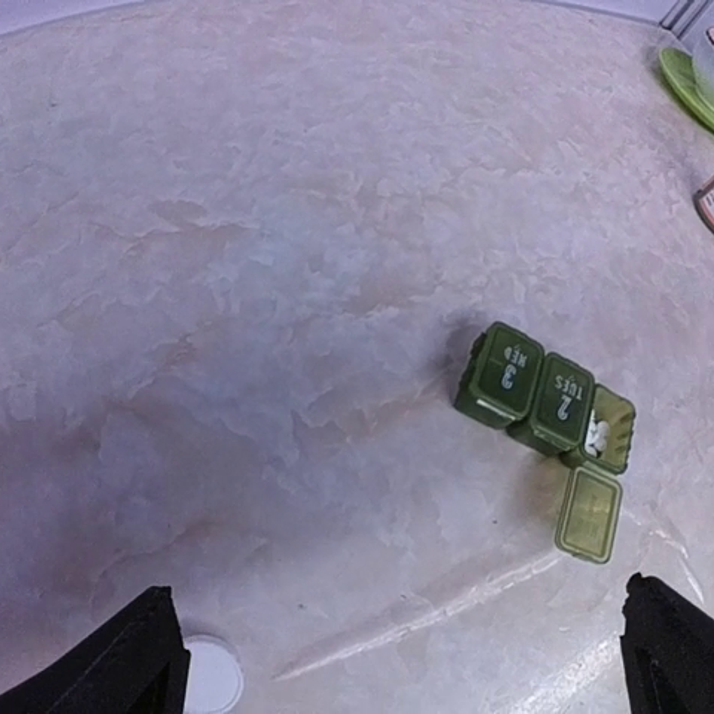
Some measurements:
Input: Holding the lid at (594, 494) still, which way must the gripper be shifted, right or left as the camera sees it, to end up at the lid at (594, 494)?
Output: right
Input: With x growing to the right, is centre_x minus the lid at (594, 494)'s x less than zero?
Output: yes
